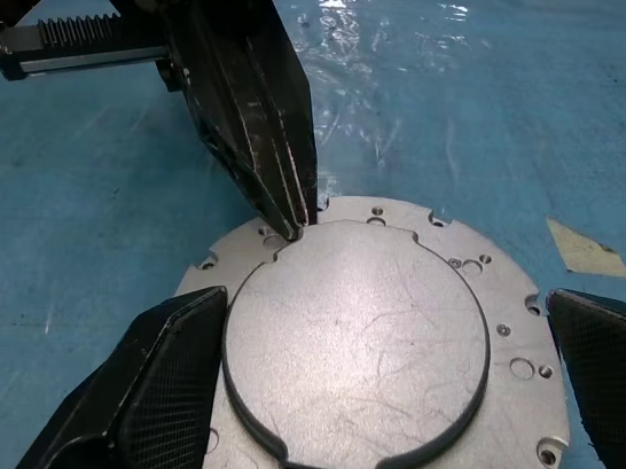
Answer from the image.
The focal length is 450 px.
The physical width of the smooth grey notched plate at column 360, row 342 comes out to 5.4 cm.
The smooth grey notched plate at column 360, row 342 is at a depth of 8.9 cm.
